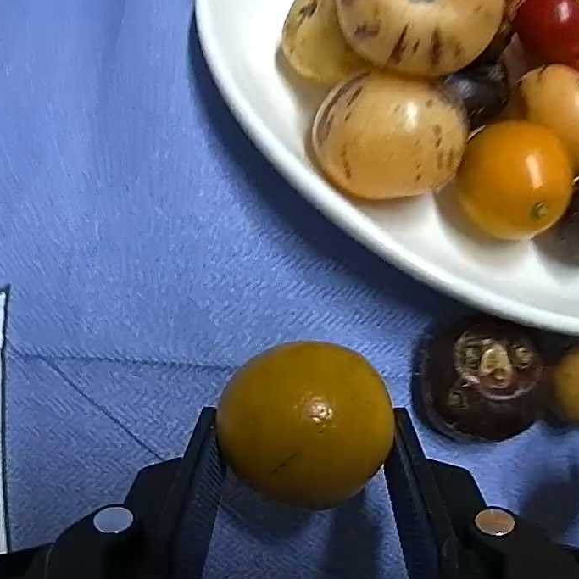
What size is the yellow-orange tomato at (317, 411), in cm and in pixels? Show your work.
Actual size ≈ 3.5 cm
Edge pixels: (247, 482), (368, 361)
Size in the image = sqrt((368 - 247)^2 + (482 - 361)^2) = 171 px
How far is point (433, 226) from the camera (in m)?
0.163
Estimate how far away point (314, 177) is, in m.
0.133
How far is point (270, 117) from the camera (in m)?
0.149
